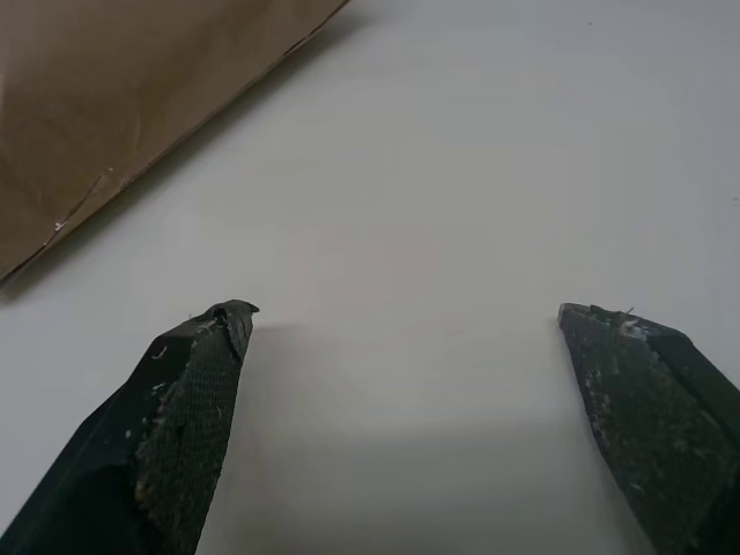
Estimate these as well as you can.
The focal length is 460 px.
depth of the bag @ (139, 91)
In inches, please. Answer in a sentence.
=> The bag @ (139, 91) lies at roughly 5.3 in from the camera.
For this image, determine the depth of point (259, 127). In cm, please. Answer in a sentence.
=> Point (259, 127) lies at roughly 17.5 cm from the camera.
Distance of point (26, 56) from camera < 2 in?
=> no
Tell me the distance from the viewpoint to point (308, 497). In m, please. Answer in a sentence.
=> The range from the camera to point (308, 497) is 0.086 m.
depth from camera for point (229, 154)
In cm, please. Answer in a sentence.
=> Seen from the camera, point (229, 154) lies at a depth of 16.6 cm.
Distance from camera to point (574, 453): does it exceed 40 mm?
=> yes
